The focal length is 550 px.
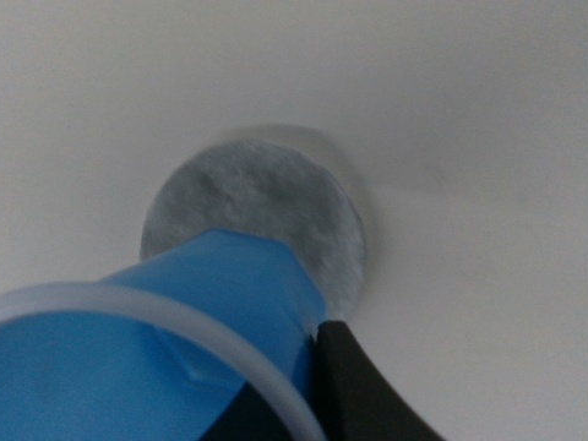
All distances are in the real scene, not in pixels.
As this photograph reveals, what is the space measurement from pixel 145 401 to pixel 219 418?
0.097 m

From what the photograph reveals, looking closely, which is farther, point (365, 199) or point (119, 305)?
point (365, 199)

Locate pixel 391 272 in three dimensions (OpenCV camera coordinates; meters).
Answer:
(0.038, 0.020, 0.219)

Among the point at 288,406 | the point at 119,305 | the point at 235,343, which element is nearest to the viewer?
the point at 288,406

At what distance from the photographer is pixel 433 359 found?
8.52 inches

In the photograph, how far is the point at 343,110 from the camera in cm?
22.2

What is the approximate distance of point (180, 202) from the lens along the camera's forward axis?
0.739 ft

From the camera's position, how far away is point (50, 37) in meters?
0.234

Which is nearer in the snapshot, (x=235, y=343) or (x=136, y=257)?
(x=235, y=343)

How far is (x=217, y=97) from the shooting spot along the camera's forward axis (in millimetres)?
227

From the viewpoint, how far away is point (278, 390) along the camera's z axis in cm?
8.7

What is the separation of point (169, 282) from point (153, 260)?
0.025 meters

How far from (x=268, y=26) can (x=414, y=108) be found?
0.221 feet

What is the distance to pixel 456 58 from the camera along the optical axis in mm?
217

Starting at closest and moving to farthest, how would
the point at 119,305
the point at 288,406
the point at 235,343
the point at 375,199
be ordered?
the point at 288,406, the point at 235,343, the point at 119,305, the point at 375,199

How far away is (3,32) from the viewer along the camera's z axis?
23.7 cm

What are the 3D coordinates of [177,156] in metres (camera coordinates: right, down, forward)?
(-0.049, -0.027, 0.229)

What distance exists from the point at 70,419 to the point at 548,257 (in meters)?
0.175

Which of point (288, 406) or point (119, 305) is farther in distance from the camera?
point (119, 305)

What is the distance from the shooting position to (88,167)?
232 mm

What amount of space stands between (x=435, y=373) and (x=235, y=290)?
0.085 meters

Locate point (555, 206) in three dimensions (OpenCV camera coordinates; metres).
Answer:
(0.098, -0.005, 0.213)
